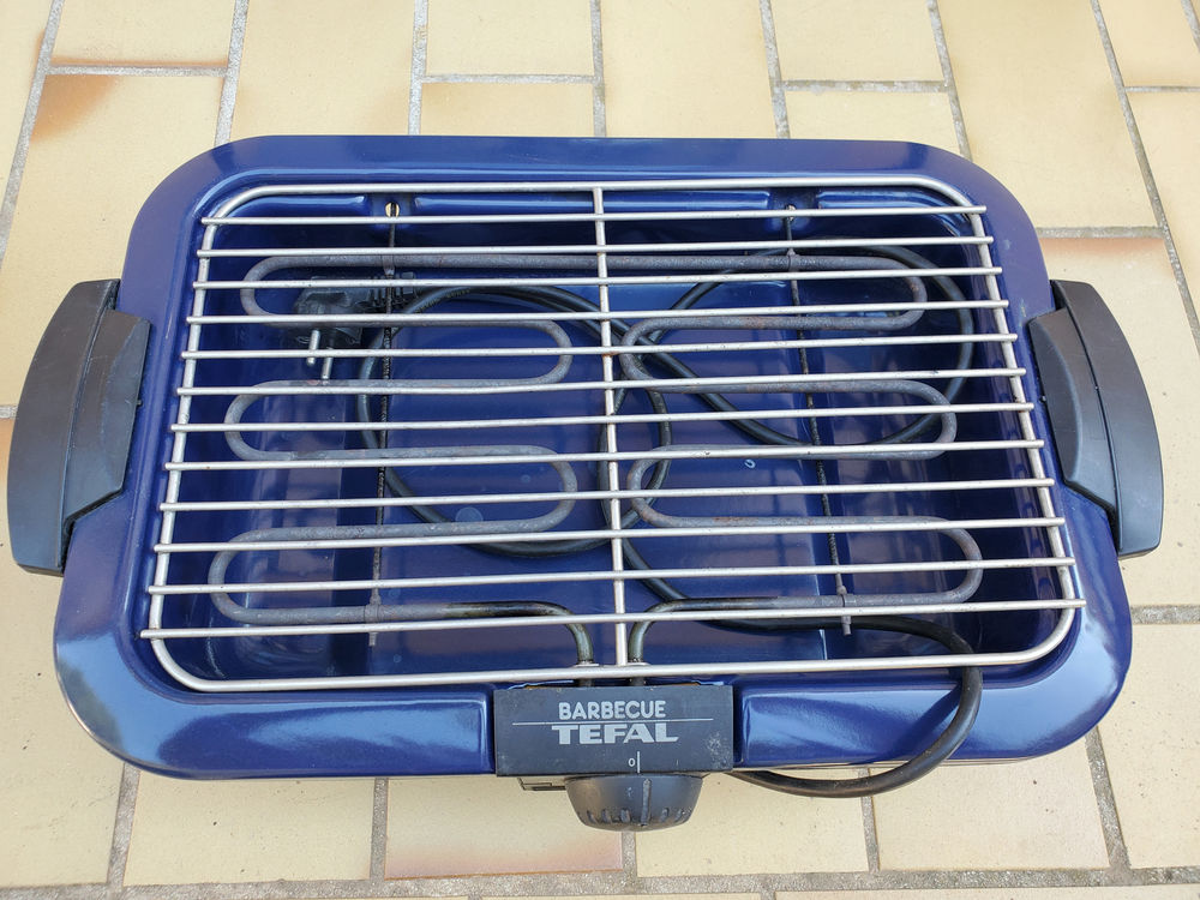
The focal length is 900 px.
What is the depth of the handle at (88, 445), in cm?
43.4
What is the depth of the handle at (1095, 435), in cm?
46.1
